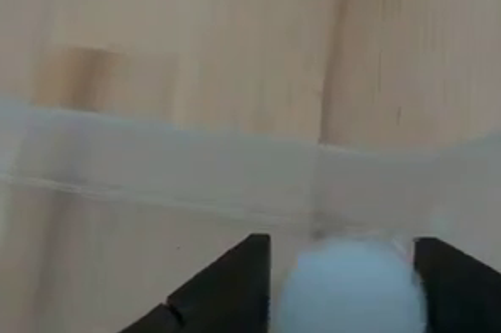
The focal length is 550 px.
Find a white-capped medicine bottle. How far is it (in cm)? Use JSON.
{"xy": [347, 318], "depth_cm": 9.0}
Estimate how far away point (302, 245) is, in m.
0.156
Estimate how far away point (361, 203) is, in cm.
16.0
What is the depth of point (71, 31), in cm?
17.2
